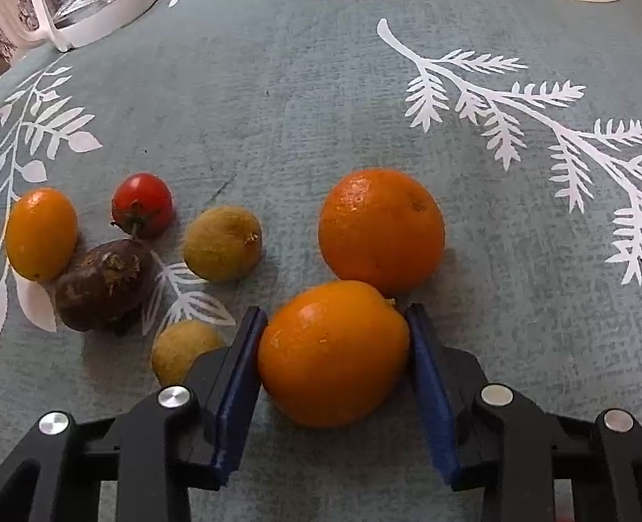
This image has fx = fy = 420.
### How far is point column 347, row 111 from where the picture was taken? Tell me briefly.
Point column 347, row 111 appears at a camera distance of 18.9 centimetres.

### please estimate depth for point column 307, row 157
Tell me briefly.
Seen from the camera, point column 307, row 157 lies at a depth of 17.7 centimetres.

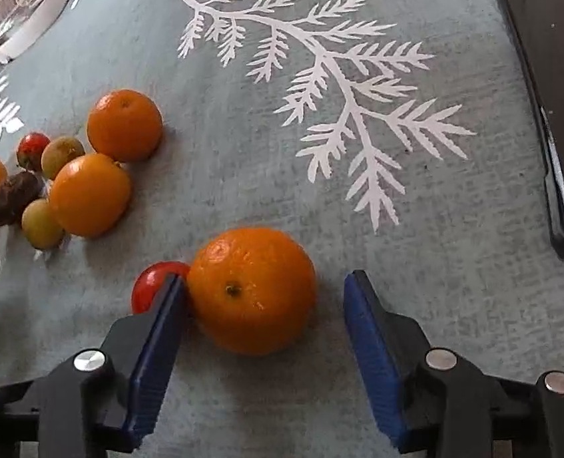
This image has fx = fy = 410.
### How far is point column 190, row 279 from where the picture was taken? Tell me briefly.
Point column 190, row 279 appears at a camera distance of 11.9 centimetres.

### please estimate depth for point column 39, row 19
Tell me briefly.
Seen from the camera, point column 39, row 19 lies at a depth of 43.1 centimetres.

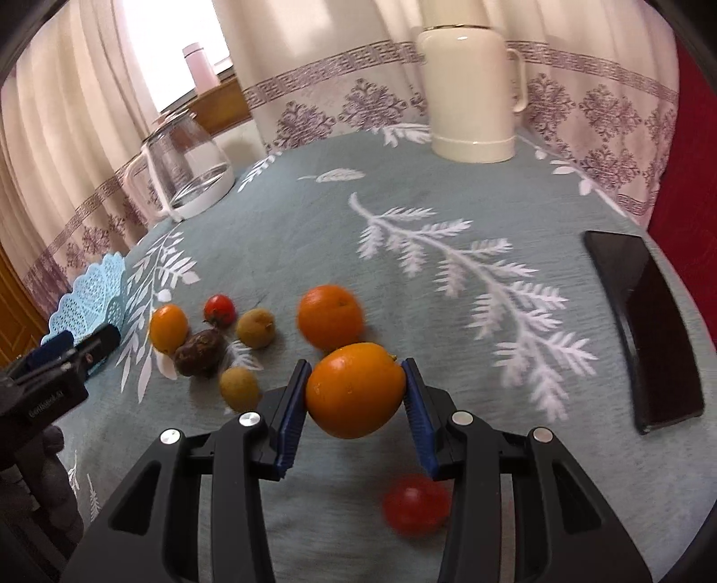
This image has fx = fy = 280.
### How far is point column 346, row 498 from where the picture was taken? Tell me briefly.
Point column 346, row 498 appears at a camera distance of 10.5 centimetres.

### please estimate depth for point column 560, row 142
Tell me briefly.
Seen from the camera, point column 560, row 142 lies at a depth of 46.6 centimetres.

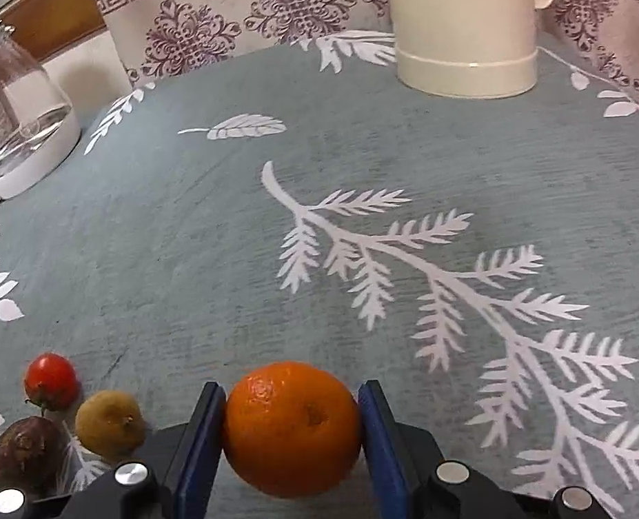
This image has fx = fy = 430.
### How far is point column 592, row 136 from where the picture was taken? Tell me briefly.
Point column 592, row 136 appears at a camera distance of 22.7 centimetres.

### please estimate depth for point column 522, row 182
Tell me briefly.
Seen from the camera, point column 522, row 182 lies at a depth of 21.1 centimetres.

